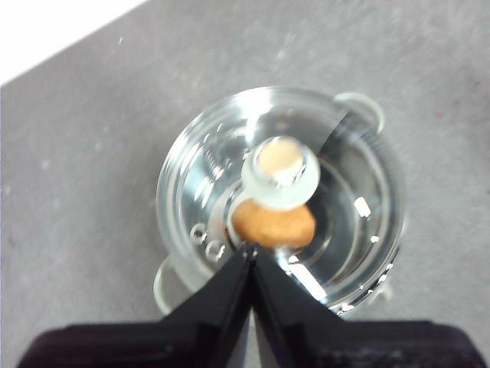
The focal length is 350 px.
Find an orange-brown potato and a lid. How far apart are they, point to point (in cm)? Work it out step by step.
Orange-brown potato: at (273, 225), depth ≈ 34.7 cm
Lid: at (351, 207), depth ≈ 42.4 cm
Offset across the image ≈ 10.1 cm
Depth offset = 42.4 − 34.7 = 7.7 cm
Straight-line distance = √(offset across the image² + depth offset²) = √(10.1² + 7.7²) = 12.7 cm
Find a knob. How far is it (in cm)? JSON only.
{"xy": [280, 172], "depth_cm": 29.3}
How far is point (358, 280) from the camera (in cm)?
31.1
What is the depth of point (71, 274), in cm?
47.0
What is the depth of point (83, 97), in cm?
59.4
